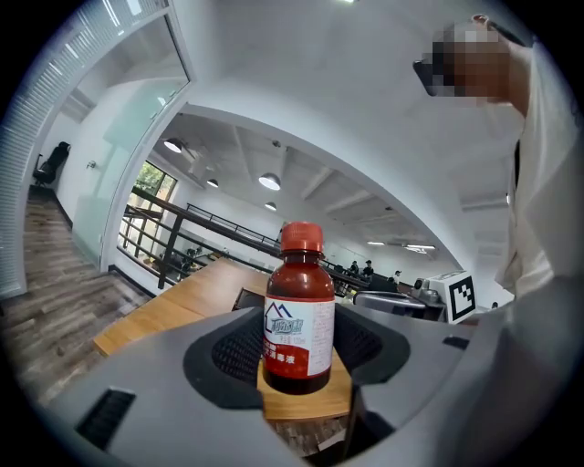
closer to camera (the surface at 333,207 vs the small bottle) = small bottle
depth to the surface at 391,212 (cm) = 432
